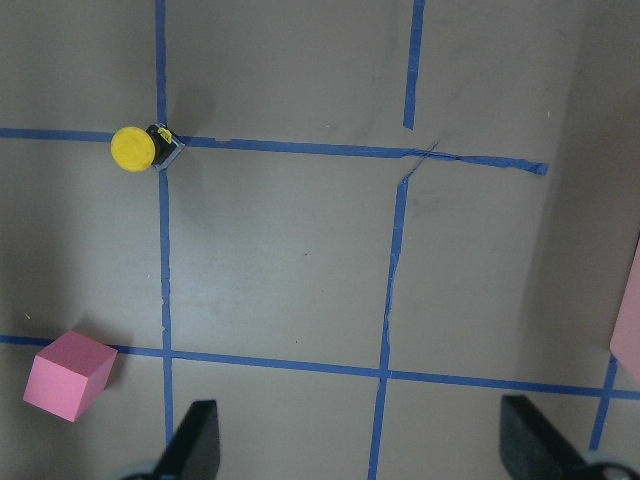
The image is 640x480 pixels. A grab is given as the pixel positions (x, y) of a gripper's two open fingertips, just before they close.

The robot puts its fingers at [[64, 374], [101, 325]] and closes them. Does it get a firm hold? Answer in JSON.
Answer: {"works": false, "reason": "finger_hits_object"}

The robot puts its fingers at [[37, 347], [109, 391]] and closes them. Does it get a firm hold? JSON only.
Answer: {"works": true}

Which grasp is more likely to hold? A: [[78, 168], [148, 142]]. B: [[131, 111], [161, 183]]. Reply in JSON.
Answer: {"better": "B", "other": "finger_hits_object"}

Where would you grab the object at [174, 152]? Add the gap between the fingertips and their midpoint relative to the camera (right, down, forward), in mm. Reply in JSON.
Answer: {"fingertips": [[141, 115], [153, 179]], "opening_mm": 57, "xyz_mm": [-156, -84, 418]}

